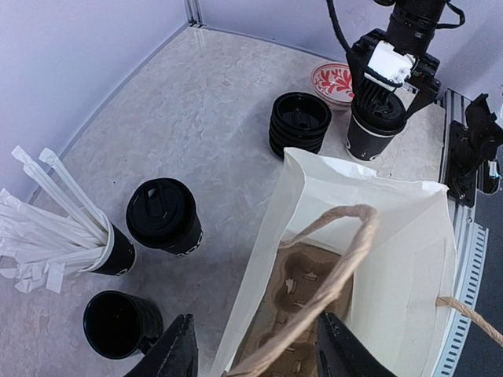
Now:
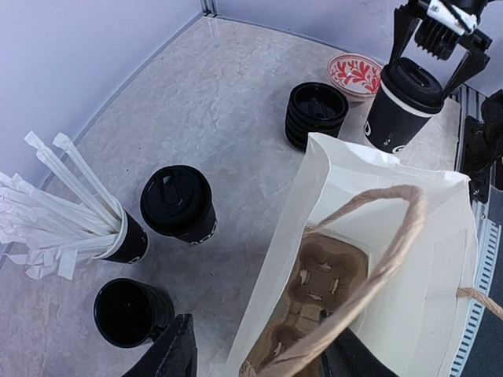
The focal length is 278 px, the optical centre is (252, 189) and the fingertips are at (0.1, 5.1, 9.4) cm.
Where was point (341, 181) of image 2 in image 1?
[320, 193]
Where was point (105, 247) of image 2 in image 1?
[93, 260]
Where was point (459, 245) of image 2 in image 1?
[438, 254]
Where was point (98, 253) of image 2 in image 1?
[86, 266]
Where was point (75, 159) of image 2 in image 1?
[60, 174]
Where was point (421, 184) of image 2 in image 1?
[399, 194]
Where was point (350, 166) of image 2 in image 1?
[327, 178]
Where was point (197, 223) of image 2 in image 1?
[183, 235]
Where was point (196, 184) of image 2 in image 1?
[181, 197]
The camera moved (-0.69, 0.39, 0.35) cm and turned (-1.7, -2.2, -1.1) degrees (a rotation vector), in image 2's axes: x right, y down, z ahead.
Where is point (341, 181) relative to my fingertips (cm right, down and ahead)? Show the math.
Match in image 1: (320, 193)
Lens distortion: too large to triangulate
Estimated depth ≈ 17.3 cm
Right of the camera ≈ 5.7 cm
Down from the camera ≈ -0.5 cm
From the fingertips = (right, down, depth) − fingertips = (5.7, -0.5, 17.3) − (0.1, 5.1, 9.4) = (5.6, -5.6, 7.9) cm
Between the fingers? no
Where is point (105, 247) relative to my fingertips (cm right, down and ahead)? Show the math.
Match in image 1: (93, 260)
Lens distortion: too large to triangulate
Estimated depth ≈ 29.5 cm
Right of the camera ≈ -17.4 cm
Down from the camera ≈ 7.0 cm
From the fingertips = (right, down, depth) − fingertips = (-17.4, 7.0, 29.5) − (0.1, 5.1, 9.4) = (-17.5, 1.9, 20.1) cm
Between the fingers? no
